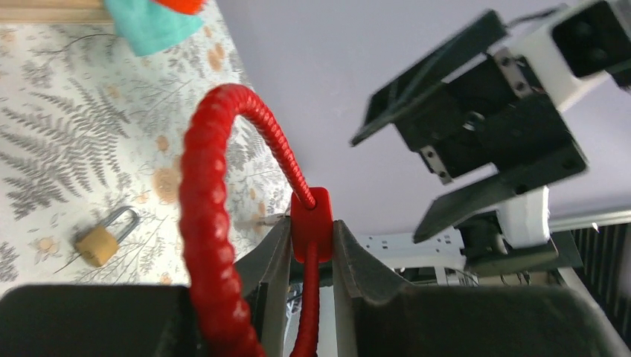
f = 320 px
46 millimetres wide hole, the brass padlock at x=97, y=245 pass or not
yes
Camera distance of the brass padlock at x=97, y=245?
Around 28.6 centimetres.
